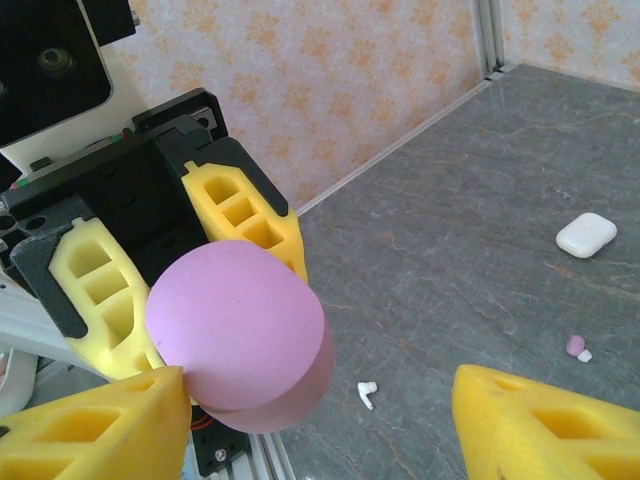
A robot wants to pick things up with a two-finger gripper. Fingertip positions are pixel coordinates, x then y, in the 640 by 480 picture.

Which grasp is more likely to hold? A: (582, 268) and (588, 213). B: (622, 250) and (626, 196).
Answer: A

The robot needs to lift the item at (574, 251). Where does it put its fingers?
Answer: [[562, 226], [611, 254]]

